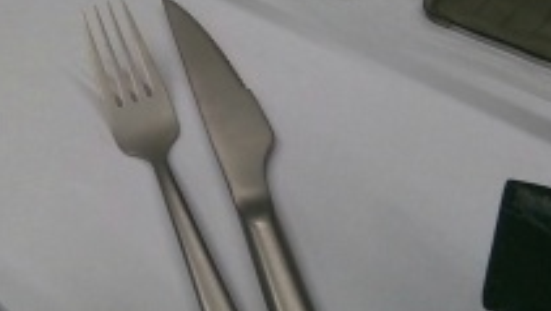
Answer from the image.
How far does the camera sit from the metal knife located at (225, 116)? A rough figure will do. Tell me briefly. I'd say 20 cm.
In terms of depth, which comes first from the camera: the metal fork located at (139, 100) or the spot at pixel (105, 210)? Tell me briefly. That would be the spot at pixel (105, 210).
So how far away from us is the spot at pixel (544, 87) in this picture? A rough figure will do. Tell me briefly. 20 cm or so.
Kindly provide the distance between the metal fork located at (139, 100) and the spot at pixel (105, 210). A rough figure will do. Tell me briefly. I'd say 5 cm.
